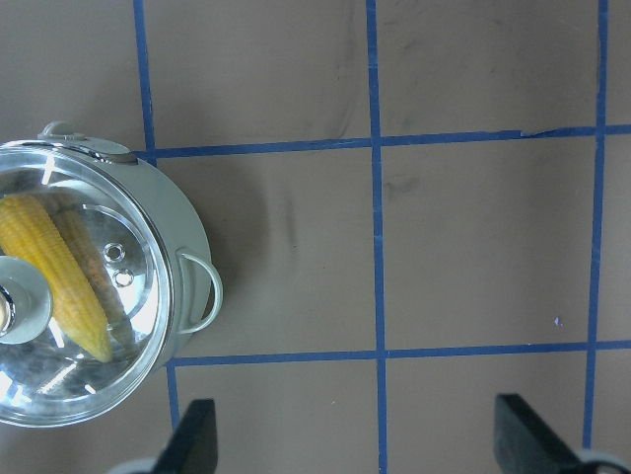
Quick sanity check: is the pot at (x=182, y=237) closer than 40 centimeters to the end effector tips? yes
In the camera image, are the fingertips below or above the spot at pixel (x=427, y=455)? above
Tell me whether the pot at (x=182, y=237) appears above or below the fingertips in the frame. above
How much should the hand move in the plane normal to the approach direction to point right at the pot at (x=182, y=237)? 13.4 centimeters left, then 3.5 centimeters up
